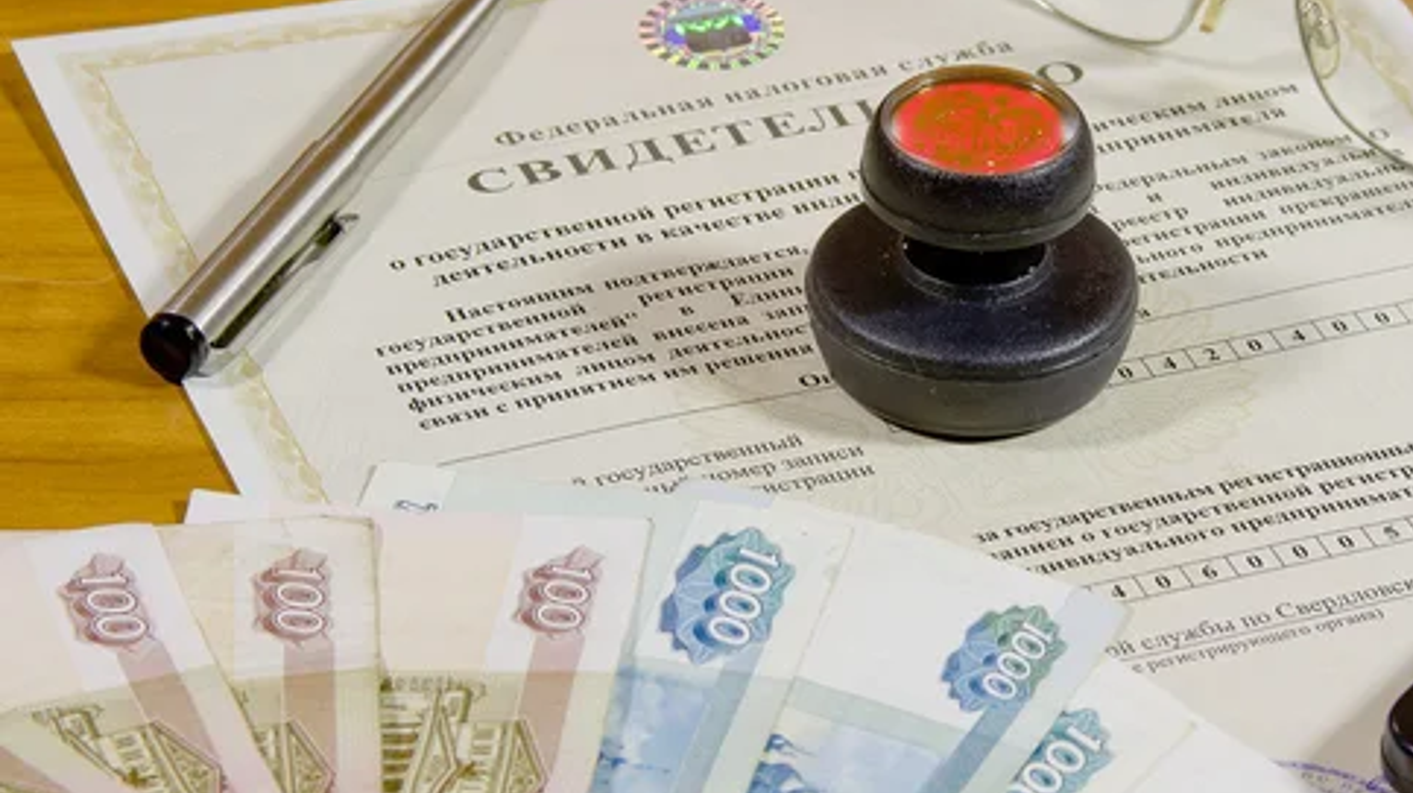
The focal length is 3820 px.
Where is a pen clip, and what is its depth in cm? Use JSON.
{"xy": [279, 285], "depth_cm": 55.0}
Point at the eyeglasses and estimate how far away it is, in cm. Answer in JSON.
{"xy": [1338, 4], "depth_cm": 60.4}
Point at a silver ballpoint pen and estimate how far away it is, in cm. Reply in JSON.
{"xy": [317, 191], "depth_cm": 55.6}
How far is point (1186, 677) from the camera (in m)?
0.50
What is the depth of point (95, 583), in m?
0.50
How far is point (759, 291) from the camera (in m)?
0.56
